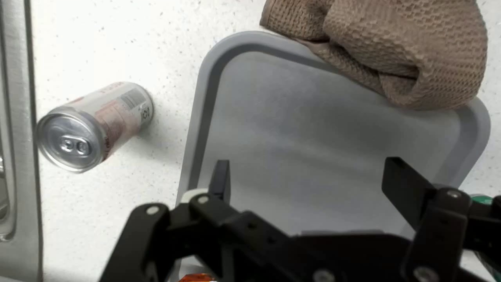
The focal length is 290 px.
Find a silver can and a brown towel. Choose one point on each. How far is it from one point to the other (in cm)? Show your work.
Silver can: pixel (113, 113), depth ≈ 25.0 cm
Brown towel: pixel (411, 51), depth ≈ 19.8 cm
Gap across the image ≈ 23.4 cm
Depth gap = 25.0 - 19.8 = 5.2 cm
Total distance = √(gap across the image² + depth gap²) = √(23.4² + 5.2²) = 24.0 cm
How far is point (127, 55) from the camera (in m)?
0.302
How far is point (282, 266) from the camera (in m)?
0.072
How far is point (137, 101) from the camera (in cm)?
29.1
